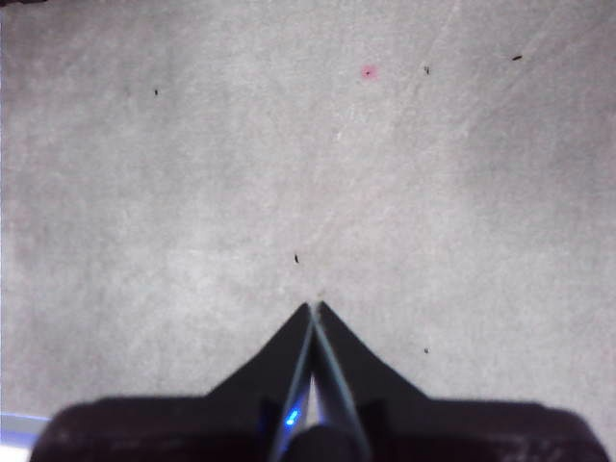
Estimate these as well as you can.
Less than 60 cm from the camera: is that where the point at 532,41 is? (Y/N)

Y.

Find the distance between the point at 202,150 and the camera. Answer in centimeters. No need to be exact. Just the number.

32

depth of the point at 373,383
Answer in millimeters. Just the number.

85

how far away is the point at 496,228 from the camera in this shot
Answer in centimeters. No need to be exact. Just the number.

27

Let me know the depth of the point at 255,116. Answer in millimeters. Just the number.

308

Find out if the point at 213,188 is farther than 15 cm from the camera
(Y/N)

Y.

